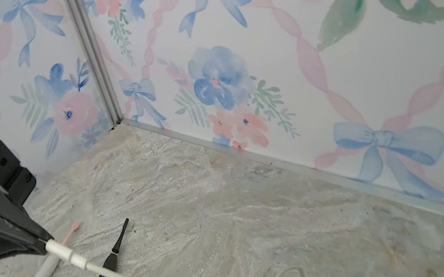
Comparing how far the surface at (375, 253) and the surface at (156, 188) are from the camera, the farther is the surface at (156, 188).
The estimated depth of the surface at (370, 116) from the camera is 23.9 inches.
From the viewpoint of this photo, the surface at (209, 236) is 23.2 inches away.
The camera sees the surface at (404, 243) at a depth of 21.3 inches.
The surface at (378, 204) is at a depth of 23.6 inches.
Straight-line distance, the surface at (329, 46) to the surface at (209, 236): 13.5 inches.
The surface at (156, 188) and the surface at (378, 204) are 15.4 inches apart.
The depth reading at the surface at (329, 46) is 22.7 inches.
